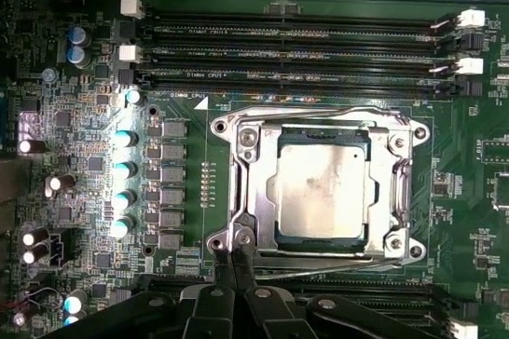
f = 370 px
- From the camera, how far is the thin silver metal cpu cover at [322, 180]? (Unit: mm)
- roughly 166 millimeters
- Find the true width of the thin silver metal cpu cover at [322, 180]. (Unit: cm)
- roughly 4.1 centimeters
